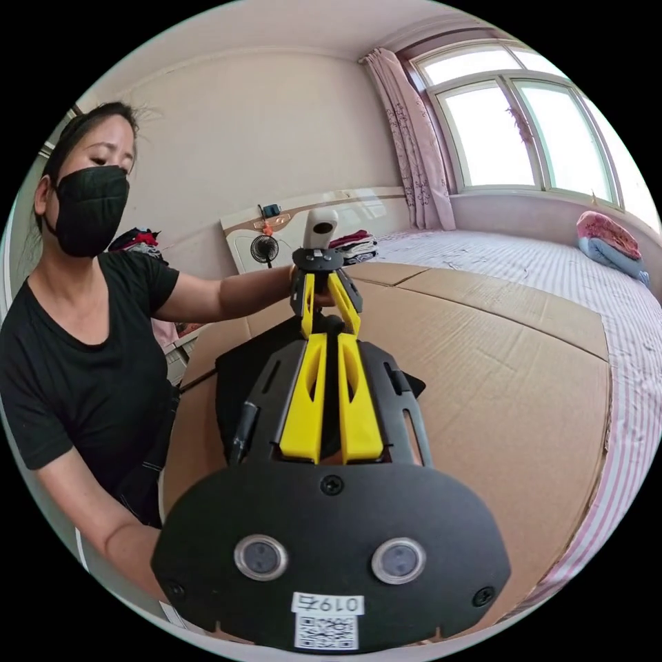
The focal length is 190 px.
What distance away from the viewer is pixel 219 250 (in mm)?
2268

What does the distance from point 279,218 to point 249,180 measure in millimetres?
782

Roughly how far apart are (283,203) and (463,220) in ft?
10.23

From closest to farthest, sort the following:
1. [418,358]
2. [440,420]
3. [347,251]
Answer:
[440,420] → [418,358] → [347,251]

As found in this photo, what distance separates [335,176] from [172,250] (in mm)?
2774

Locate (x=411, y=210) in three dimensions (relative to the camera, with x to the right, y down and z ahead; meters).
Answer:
(1.680, -2.586, 3.263)

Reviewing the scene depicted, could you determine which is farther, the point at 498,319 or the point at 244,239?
the point at 244,239

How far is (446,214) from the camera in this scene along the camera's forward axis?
273.9cm

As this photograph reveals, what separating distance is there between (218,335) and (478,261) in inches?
74.87

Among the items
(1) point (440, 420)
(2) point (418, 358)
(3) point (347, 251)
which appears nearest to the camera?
(1) point (440, 420)

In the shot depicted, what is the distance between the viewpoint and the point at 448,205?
2.63m

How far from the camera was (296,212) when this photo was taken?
2.45 metres

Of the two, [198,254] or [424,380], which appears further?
[198,254]

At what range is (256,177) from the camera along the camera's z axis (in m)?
2.12

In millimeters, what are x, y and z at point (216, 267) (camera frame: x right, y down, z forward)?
(-1554, -968, 2323)

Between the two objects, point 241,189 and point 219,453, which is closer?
point 219,453

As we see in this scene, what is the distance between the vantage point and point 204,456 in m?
0.37

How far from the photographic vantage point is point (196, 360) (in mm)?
833

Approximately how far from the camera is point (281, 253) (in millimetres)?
2469

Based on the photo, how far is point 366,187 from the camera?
289.4cm

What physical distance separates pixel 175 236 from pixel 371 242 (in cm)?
256.9

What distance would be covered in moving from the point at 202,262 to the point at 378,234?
114.72 inches

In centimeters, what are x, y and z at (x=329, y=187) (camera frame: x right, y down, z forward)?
(0.9, -245.6, 262.2)
